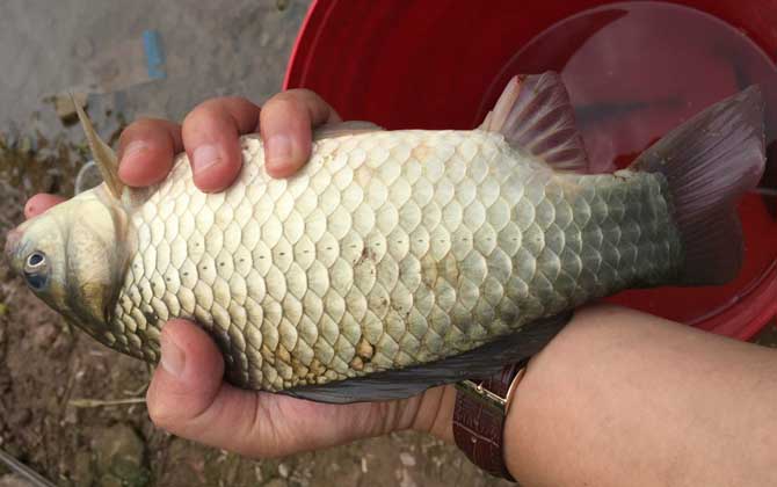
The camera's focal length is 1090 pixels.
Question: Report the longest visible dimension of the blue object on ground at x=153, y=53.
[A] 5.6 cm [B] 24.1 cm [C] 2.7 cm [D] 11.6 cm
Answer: C

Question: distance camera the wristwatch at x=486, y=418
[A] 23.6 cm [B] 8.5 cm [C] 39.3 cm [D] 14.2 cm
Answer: C

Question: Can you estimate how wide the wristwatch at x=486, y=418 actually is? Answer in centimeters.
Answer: 1.8 cm

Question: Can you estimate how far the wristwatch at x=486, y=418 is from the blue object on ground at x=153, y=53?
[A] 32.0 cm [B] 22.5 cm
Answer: A

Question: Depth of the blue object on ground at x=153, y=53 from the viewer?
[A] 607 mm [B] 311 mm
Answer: A

